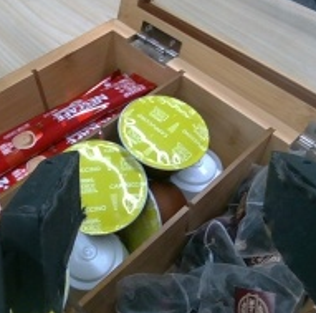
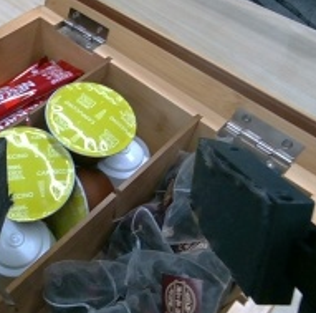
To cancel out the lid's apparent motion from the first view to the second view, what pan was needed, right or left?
left
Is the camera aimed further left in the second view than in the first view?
no
